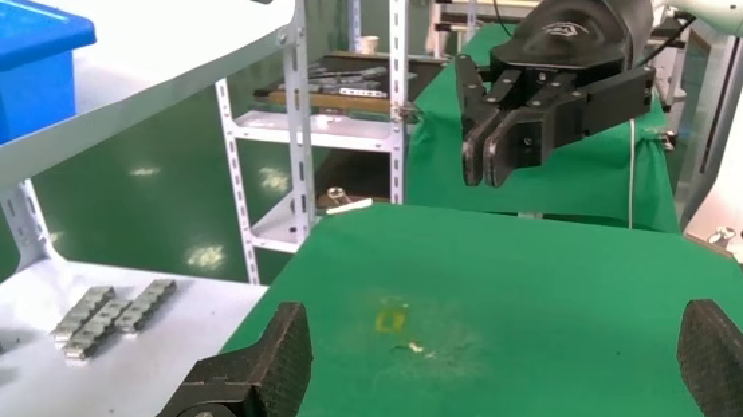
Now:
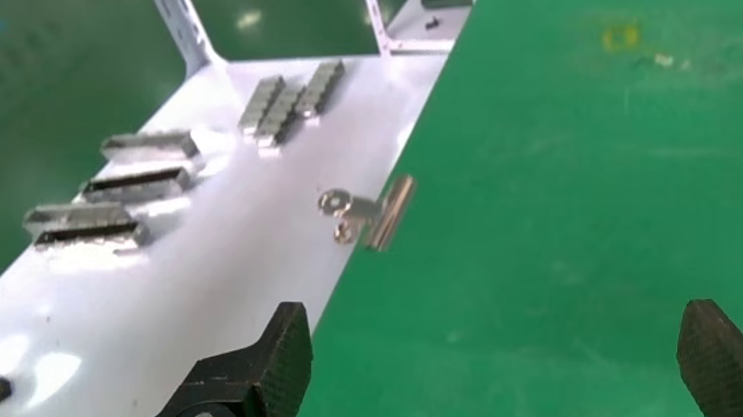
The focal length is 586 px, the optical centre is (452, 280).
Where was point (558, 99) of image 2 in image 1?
[322, 373]
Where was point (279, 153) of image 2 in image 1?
[86, 366]
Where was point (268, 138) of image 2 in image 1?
[78, 351]
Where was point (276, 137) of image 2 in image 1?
[86, 350]
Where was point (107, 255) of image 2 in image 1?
out of view
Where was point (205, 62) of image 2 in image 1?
[43, 257]
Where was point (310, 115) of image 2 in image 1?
[129, 331]
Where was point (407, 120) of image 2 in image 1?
[216, 349]
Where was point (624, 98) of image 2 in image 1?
[374, 380]
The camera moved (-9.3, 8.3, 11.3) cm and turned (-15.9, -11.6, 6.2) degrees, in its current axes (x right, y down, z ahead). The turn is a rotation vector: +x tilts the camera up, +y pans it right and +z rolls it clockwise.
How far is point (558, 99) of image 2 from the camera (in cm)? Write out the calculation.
Match in image 1: (322, 373)
Lens distortion: small
With the camera's turn undone = (322, 373) rotated by (15.9, 11.6, -6.2) degrees = (445, 216)
Shift in y = 216 − 99 = 117 px
Pixels from centre = 216 − 280 = -64 px
Depth = (focal length × move down − pixels from centre × move ahead) / shift = (586 × 8.3 − (-64) × 11.3) / 117 = (4863.8 − (-723.2)) / 117 = 5587 / 117 = 47.8 cm
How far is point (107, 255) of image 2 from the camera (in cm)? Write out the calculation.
Match in image 1: out of view, so can't triangulate
Depth ≈ 59.0 cm
